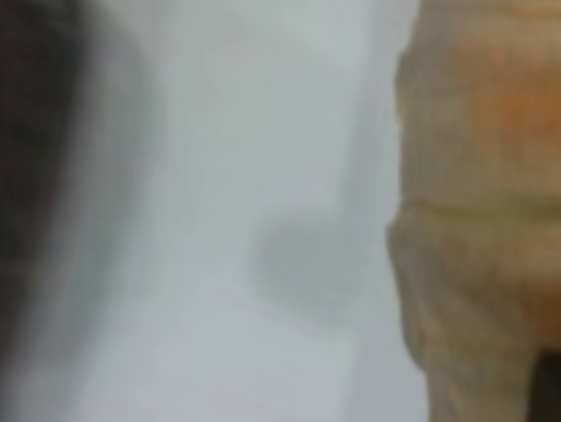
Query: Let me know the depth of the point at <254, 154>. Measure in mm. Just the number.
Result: 316
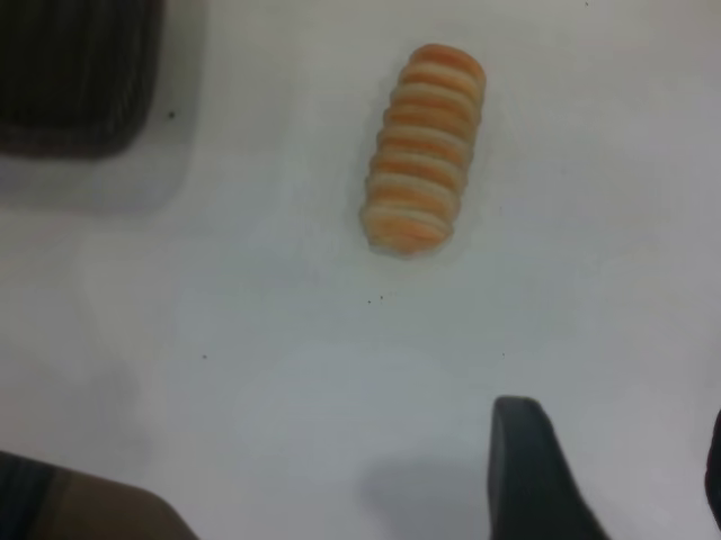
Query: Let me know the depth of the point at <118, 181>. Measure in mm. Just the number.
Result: 464
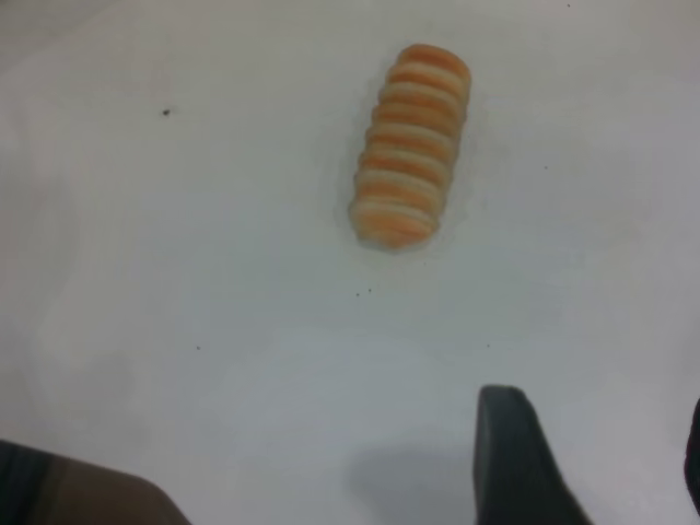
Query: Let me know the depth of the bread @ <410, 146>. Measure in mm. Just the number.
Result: 434
